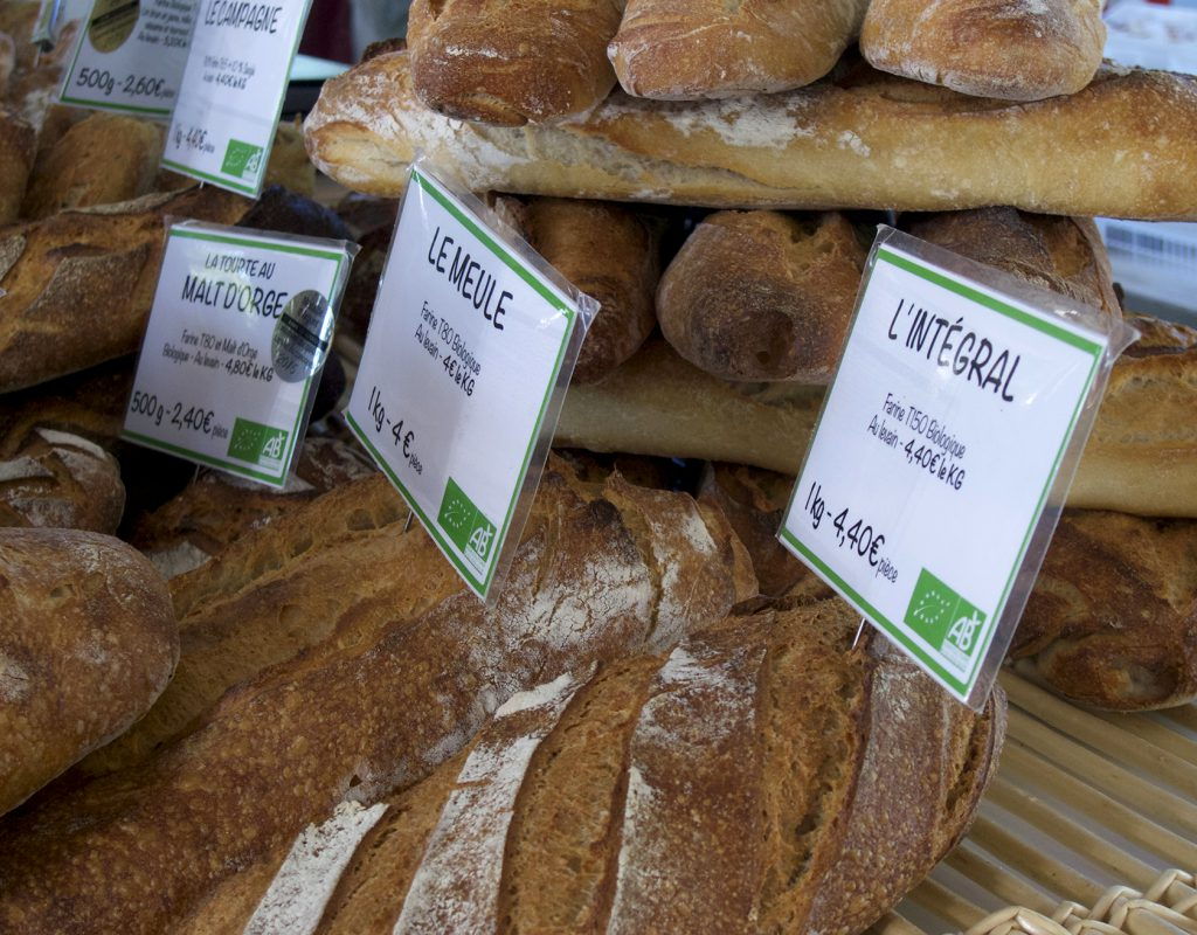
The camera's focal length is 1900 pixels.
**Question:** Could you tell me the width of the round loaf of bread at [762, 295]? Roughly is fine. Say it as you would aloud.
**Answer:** one hundred three millimetres

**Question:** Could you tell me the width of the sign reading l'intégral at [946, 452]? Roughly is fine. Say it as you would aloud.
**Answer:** one hundred one millimetres

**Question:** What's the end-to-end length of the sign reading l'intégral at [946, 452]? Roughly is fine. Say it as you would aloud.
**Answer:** one hundred fifty-seven millimetres

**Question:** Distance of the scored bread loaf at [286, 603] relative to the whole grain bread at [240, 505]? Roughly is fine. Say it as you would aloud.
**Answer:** one hundred twenty-eight millimetres

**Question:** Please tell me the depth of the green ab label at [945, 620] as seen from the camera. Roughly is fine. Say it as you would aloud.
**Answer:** seven hundred forty-six millimetres

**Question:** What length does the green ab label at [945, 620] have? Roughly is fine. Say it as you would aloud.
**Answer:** thirty-eight millimetres

